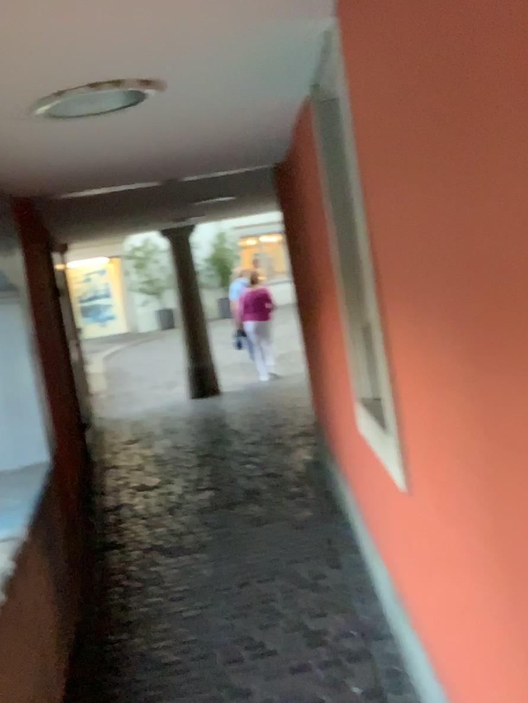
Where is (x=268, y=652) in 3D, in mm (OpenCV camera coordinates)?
(14, 1087, 3459)

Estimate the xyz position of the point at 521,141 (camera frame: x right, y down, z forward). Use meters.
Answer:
(0.32, -0.26, 1.21)

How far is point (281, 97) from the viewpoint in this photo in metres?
3.36

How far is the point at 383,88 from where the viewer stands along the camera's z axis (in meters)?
1.72

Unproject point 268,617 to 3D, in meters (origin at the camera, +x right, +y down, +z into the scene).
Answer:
(0.02, 1.06, 3.81)

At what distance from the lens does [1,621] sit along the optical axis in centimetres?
258

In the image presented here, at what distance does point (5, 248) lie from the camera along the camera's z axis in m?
4.35

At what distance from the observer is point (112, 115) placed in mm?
3100

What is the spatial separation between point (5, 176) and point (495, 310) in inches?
121

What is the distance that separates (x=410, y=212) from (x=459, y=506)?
553 mm

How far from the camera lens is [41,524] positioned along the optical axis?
383cm

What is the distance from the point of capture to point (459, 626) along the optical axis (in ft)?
6.46

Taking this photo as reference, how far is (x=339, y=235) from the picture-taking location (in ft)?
10.1

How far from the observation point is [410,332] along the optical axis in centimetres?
197
